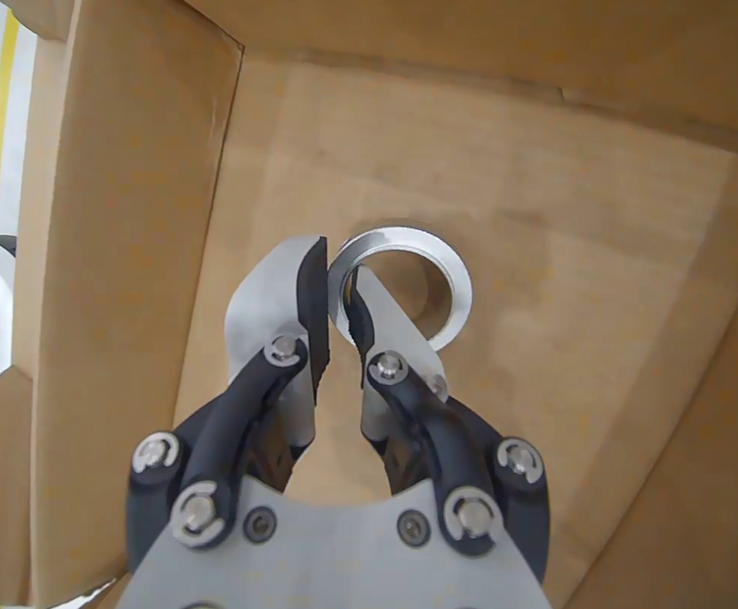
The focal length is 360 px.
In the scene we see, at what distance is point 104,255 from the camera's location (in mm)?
132

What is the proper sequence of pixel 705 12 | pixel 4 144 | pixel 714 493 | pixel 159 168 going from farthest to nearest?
pixel 4 144, pixel 159 168, pixel 714 493, pixel 705 12

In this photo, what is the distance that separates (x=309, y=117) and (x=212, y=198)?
0.199 feet

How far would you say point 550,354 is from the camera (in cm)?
13.5

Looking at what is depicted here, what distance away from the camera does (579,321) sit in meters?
0.130

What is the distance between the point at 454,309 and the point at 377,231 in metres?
0.039

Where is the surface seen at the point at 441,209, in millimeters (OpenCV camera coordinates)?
(27, -35, 135)

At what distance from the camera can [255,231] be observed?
16.0 cm

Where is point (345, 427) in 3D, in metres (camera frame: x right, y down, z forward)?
(-0.010, 0.055, 0.166)

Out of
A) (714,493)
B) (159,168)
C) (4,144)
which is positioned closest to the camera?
(714,493)

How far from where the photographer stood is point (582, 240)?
0.124m

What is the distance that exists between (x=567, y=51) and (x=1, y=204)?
6.210 feet

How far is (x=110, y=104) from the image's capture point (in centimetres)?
11.1

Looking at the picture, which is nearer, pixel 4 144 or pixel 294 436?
pixel 294 436

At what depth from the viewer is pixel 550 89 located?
11.6 cm

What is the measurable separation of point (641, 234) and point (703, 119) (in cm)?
3.7

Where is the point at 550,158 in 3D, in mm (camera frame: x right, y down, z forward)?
(61, -49, 122)

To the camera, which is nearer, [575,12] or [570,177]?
[575,12]

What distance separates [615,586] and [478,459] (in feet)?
0.358

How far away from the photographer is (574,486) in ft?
0.467

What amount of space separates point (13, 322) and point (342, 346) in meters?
0.365

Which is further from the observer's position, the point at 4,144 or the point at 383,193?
the point at 4,144

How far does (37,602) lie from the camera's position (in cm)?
17.2
